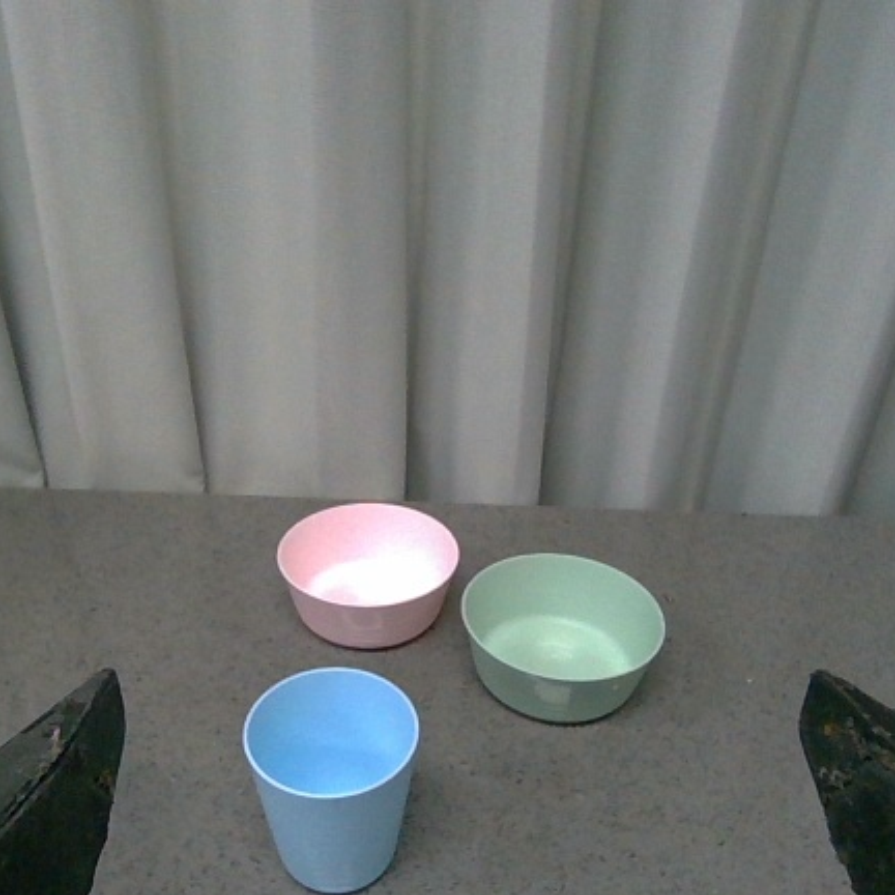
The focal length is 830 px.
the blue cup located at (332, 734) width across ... 7.2 centimetres
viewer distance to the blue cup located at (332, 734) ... 41.2 centimetres
